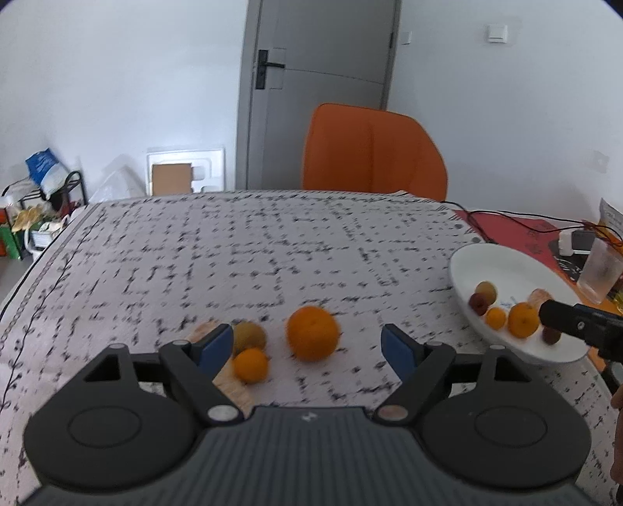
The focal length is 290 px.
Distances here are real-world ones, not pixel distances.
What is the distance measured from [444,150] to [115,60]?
70.41 inches

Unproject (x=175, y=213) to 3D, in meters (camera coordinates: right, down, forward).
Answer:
(-0.198, -0.069, 0.394)

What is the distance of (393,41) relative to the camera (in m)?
1.331

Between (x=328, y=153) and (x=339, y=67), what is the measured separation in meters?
1.110

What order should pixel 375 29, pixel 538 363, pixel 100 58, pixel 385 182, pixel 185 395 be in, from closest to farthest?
pixel 185 395
pixel 538 363
pixel 385 182
pixel 100 58
pixel 375 29

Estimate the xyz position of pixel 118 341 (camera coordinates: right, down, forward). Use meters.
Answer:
(-0.159, 0.068, 0.197)

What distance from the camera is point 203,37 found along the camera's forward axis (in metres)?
1.125

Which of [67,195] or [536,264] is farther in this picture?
[67,195]

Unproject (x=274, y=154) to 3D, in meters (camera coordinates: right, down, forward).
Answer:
(-0.200, -0.614, 1.601)

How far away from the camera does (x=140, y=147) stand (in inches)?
53.98

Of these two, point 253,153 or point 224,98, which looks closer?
point 224,98

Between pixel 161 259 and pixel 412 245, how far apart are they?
32.3 centimetres

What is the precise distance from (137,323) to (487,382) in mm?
250

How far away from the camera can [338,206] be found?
1.544ft

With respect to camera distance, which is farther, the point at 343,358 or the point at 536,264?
the point at 536,264

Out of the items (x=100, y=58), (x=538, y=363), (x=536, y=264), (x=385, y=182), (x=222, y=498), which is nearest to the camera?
(x=222, y=498)

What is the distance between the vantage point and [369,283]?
0.306 meters

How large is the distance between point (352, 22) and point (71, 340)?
6.018 feet

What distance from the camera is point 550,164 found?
2.096 ft

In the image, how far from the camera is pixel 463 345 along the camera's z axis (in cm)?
24.0

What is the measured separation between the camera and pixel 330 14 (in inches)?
46.69

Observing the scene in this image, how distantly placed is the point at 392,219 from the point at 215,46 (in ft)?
4.735

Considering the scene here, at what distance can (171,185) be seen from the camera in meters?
1.493
